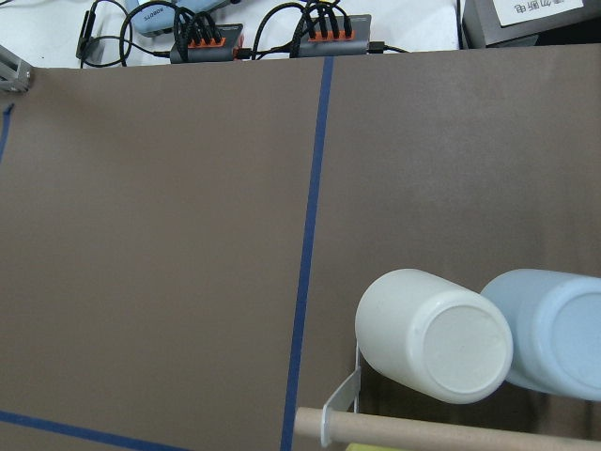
nearer of the surface at x=150, y=136 and the surface at x=210, y=419 - The surface at x=210, y=419.
range to the surface at x=165, y=416 - 0.41 m.
the surface at x=483, y=330 camera distance - 0.22 m.
the surface at x=308, y=376 camera distance - 0.39 m.
depth of the surface at x=192, y=186 - 0.46 m.
the surface at x=57, y=412 camera range - 0.44 m.
distance from the surface at x=483, y=330 to the surface at x=210, y=419 - 0.28 m.
